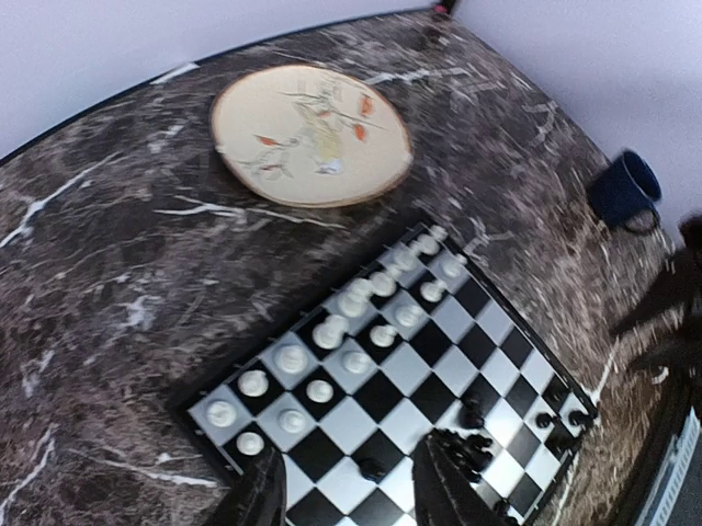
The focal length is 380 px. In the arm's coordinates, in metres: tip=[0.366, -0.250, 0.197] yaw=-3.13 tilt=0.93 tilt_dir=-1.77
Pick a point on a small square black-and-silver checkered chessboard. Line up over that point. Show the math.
Small square black-and-silver checkered chessboard: at (472, 345)
Going straight down, the gripper lands at: (282, 453)
Offset right in the picture ≈ 0.153 m
Offset up in the picture ≈ 0.084 m
Picture right, in the arm's axes = (cos(yaw), sin(yaw)) = (cos(-3.13), sin(-3.13)) = (-1.000, -0.012)
Picture up, in the arm's axes = (-sin(yaw), cos(yaw)) = (0.012, -1.000)
Move = offset right · picture right + offset up · picture up = 0.153 · (-1.000, -0.012) + 0.084 · (0.012, -1.000) = (-0.152, -0.086) m
Goal = tip + move = (0.366, -0.250) + (-0.152, -0.086) = (0.214, -0.336) m
Distance to move = √((-0.152)² + (-0.086)²) = 0.175 m
Lined up to begin with (within 0.02 m)? 0.175 ≥ 0.02, so no
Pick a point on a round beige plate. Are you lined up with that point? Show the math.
Round beige plate: at (310, 137)
Going straight down, the gripper lands at: (282, 453)
Offset right in the picture ≈ 0.008 m
Offset up in the picture ≈ 0.288 m
Picture right, in the arm's axes = (cos(yaw), sin(yaw)) = (cos(-3.13), sin(-3.13)) = (-1.000, -0.012)
Picture up, in the arm's axes = (-sin(yaw), cos(yaw)) = (0.012, -1.000)
Move = offset right · picture right + offset up · picture up = 0.008 · (-1.000, -0.012) + 0.288 · (0.012, -1.000) = (-0.005, -0.288) m
Goal = tip + move = (0.366, -0.250) + (-0.005, -0.288) = (0.361, -0.538) m
Distance to move = √((-0.005)² + (-0.288)²) = 0.288 m
Lined up (within 0.02 m)? 0.288 ≥ 0.02, so no
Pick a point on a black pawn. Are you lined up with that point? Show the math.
Black pawn: at (371, 468)
Going straight down, the gripper lands at: (282, 453)
Offset right in the picture ≈ 0.060 m
Offset up in the picture ≈ -0.012 m
Picture right, in the arm's axes = (cos(yaw), sin(yaw)) = (cos(-3.13), sin(-3.13)) = (-1.000, -0.012)
Picture up, in the arm's axes = (-sin(yaw), cos(yaw)) = (0.012, -1.000)
Move = offset right · picture right + offset up · picture up = 0.060 · (-1.000, -0.012) + (-0.012) · (0.012, -1.000) = (-0.060, 0.011) m
Goal = tip + move = (0.366, -0.250) + (-0.060, 0.011) = (0.306, -0.239) m
Distance to move = √((-0.060)² + 0.011²) = 0.061 m
Lined up (within 0.02 m)? 0.061 ≥ 0.02, so no
